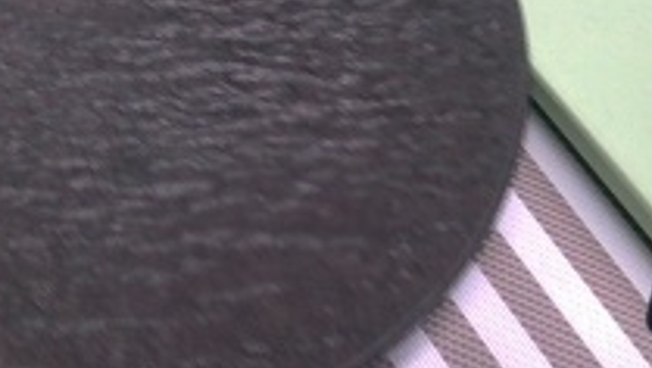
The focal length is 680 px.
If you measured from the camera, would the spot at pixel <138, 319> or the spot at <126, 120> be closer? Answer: The spot at pixel <138, 319>
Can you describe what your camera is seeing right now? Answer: A large dark object with a rippled texture and a curved edge fills most of the view, with a striped brown and whitish surface and a pale green area to its right.
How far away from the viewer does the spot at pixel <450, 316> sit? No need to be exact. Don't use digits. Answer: One hundred sixty-three millimetres
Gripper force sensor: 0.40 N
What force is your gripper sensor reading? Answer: 0.40 N
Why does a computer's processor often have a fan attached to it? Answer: The fan blows away heat so the processor does not overheat.
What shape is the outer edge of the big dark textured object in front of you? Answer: Curved, like part of a circle
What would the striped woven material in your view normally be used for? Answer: It looks like a woven mat or cloth, which is normally used to cover and protect a surface.
